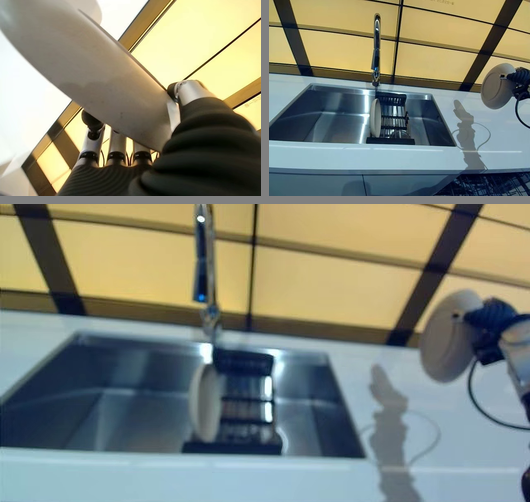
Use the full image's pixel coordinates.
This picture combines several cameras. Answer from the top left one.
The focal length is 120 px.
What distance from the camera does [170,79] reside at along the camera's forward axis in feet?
1.329

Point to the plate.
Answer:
(89, 78)
